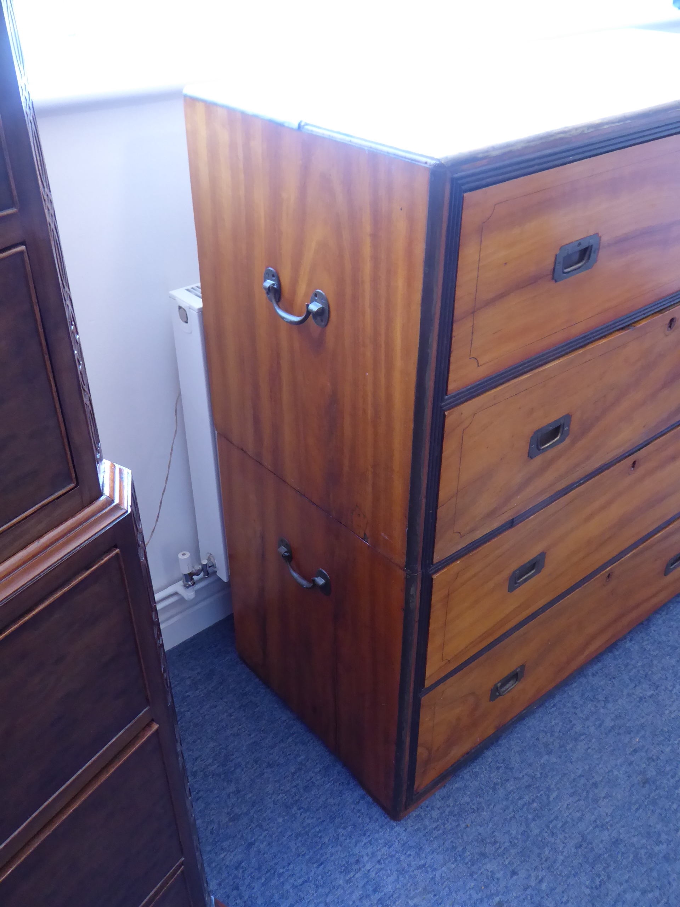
### how long is the dark wood edge molding at pixel (420, 457) actually, not in the image
0.98 m

### How far is the white radiator at pixel (198, 423) away from the dark wood edge molding at pixel (420, 457)?
0.66 m

### I need to know which of the white radiator and the dark wood edge molding at pixel (420, 457) is farther from the camera.
The white radiator

